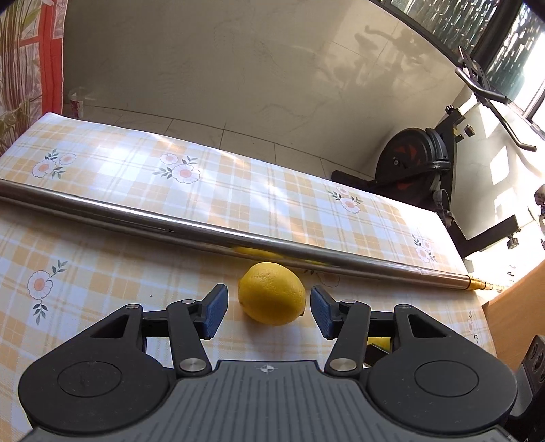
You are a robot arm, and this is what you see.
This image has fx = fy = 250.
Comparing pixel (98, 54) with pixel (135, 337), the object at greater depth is pixel (98, 54).
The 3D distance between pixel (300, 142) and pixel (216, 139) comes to 483mm.
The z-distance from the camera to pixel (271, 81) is 1137mm.
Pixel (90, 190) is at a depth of 254mm.
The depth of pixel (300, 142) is 1417mm.
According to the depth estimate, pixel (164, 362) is 180mm from the camera.
